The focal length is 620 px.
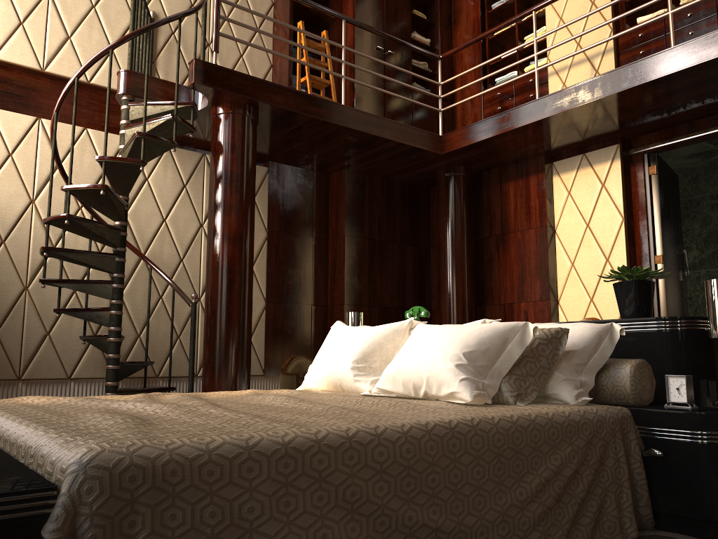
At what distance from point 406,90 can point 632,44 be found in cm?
198

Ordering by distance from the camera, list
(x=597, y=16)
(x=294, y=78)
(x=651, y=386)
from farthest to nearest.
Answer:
(x=294, y=78) > (x=597, y=16) > (x=651, y=386)

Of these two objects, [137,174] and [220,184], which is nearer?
[137,174]

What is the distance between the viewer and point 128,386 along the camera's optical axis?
14.6 ft

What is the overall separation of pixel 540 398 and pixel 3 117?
387 cm

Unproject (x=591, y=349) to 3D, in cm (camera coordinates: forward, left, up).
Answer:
(206, -77, -27)

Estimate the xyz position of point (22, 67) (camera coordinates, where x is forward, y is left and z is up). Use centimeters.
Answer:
(425, 230, 138)

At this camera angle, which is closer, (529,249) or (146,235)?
(146,235)

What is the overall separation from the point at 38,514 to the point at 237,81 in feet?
11.6

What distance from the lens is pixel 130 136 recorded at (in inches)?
157

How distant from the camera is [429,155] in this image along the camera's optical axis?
5.22m

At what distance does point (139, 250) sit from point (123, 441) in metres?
3.80

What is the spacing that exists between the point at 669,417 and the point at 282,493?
4.26 ft

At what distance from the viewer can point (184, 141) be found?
4.89 m

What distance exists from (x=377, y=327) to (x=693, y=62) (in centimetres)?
268

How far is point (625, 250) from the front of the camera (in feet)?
15.2

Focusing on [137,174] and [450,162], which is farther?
[450,162]

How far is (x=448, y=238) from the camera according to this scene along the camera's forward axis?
17.8ft

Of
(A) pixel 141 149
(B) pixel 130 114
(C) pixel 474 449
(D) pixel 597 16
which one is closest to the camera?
(C) pixel 474 449

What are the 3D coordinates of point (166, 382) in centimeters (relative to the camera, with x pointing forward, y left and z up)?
(461, 143, -84)

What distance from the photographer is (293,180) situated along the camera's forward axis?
216 inches

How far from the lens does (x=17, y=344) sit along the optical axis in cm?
402

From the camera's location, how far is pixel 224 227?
13.2 ft
